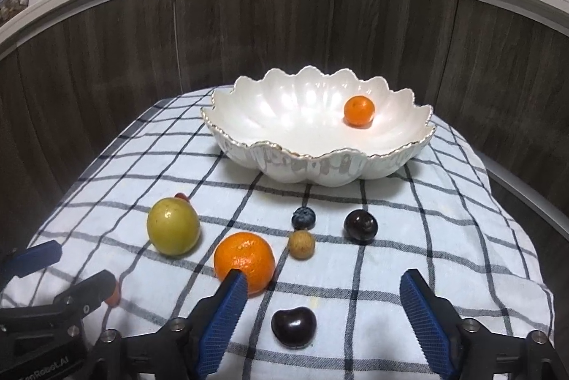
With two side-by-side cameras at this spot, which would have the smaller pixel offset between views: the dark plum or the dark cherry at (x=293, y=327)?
The dark plum
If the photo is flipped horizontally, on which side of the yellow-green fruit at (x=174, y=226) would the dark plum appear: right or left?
Left
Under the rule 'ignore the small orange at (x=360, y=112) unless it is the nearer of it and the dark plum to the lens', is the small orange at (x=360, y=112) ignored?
Yes
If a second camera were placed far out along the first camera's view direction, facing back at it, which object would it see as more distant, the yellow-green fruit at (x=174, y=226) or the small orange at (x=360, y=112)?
The yellow-green fruit
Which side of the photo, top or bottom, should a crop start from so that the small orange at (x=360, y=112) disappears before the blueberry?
Top
